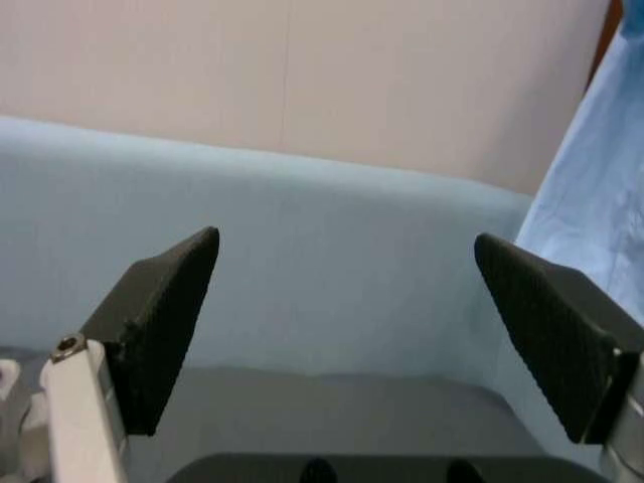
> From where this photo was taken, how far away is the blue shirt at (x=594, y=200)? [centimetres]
57.1 cm
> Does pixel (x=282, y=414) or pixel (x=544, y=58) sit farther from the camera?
pixel (x=544, y=58)
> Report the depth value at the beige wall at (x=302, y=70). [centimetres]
75.0 cm
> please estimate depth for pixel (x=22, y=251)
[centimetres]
67.6 cm
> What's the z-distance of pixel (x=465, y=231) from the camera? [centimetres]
76.3 cm
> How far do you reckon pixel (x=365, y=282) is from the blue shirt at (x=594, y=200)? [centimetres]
44.4 cm
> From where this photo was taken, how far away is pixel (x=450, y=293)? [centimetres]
79.4 cm
